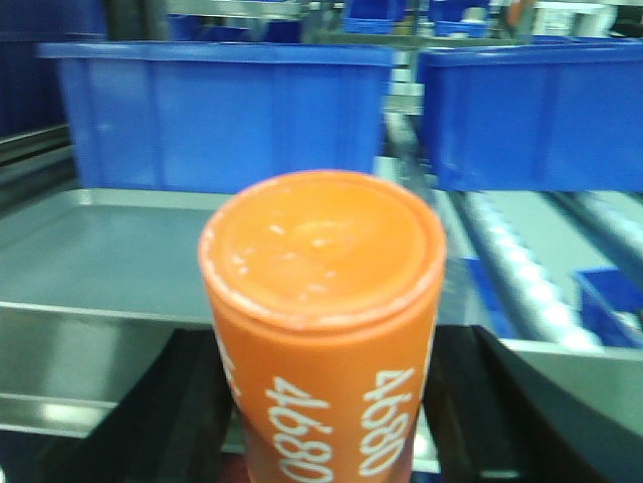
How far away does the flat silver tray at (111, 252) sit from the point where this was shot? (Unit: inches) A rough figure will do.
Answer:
about 17 in
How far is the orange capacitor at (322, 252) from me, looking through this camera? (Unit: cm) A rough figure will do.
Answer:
about 9 cm
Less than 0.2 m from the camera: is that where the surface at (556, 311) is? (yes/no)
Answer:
no
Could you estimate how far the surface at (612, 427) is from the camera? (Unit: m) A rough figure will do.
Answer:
about 0.07 m
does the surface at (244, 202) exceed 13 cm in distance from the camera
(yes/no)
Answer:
no
